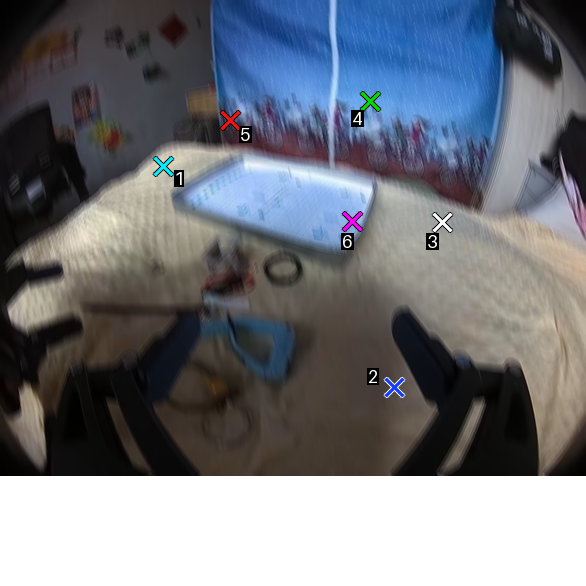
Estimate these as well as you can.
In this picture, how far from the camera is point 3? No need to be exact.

34cm

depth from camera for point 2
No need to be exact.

16cm

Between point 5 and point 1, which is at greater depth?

Point 5

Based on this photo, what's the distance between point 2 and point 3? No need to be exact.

31cm

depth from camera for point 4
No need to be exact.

79cm

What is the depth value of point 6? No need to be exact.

38cm

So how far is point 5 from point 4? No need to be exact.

84cm

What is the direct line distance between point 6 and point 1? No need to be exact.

63cm

